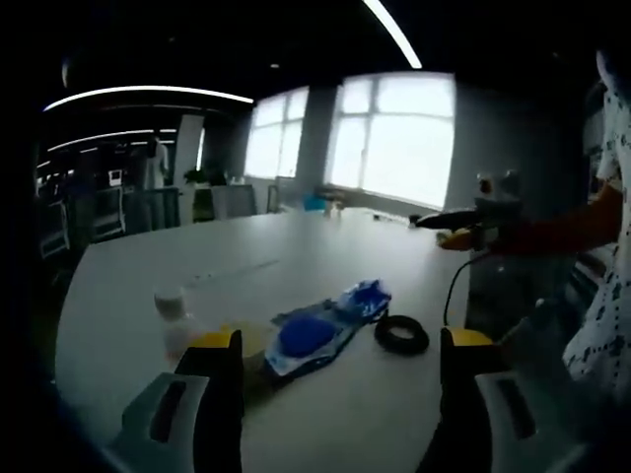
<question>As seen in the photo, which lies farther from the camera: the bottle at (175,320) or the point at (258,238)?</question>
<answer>The point at (258,238)</answer>
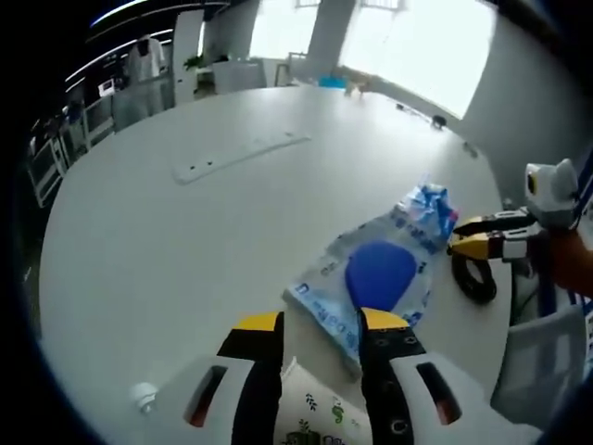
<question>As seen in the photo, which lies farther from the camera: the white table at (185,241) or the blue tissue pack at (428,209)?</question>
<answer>The blue tissue pack</answer>
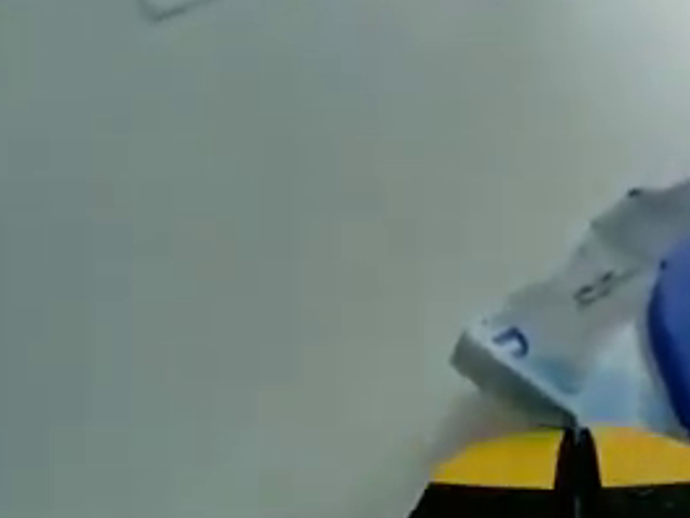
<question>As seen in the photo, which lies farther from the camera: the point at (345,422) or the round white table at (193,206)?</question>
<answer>The round white table at (193,206)</answer>
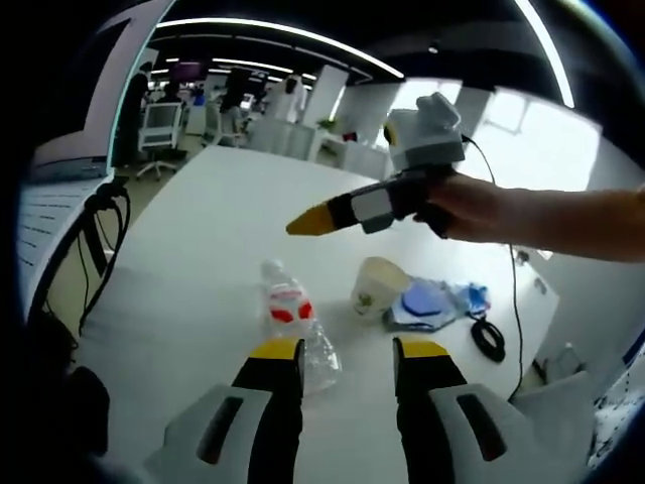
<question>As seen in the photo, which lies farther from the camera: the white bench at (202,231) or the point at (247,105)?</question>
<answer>The point at (247,105)</answer>
